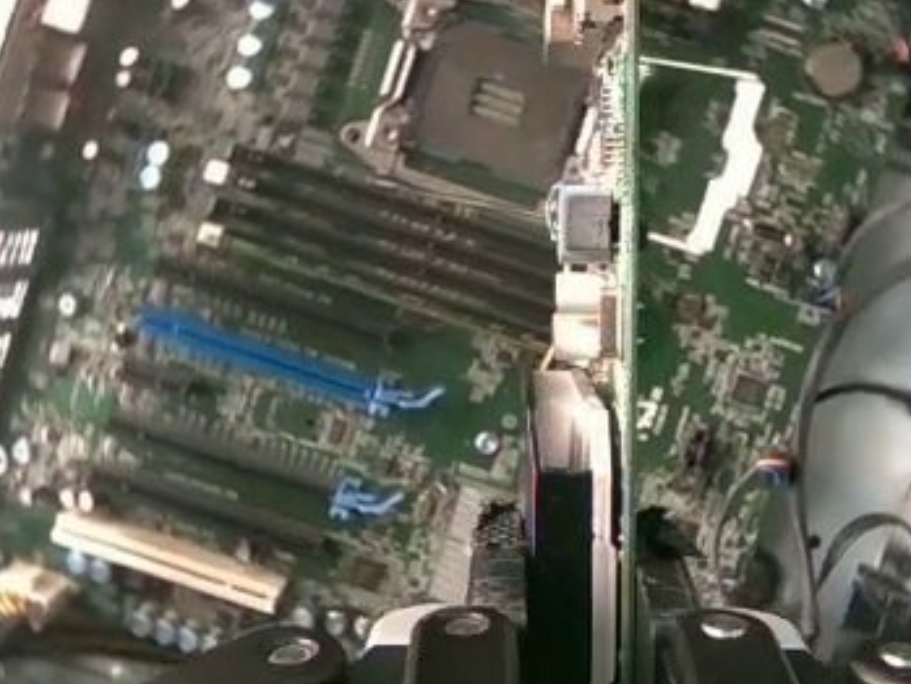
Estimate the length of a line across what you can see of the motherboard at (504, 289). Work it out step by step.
Real span: about 28.8 cm
Edges: (60, 136), (796, 390)
Span in pixels = sqrt((796 - 60)^2 + (390 - 136)^2) = 779 px
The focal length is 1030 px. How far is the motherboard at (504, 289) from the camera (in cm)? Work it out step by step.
Distance = focal length * real span / span in pixels = 1030 * 28.8 / 779 = 38.1 cm
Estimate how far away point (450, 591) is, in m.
0.376
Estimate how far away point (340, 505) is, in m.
0.369
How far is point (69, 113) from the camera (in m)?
0.371
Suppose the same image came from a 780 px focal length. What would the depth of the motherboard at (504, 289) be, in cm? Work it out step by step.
Distance = focal length * real span / span in pixels = 780 * 28.8 / 779 = 28.8 cm
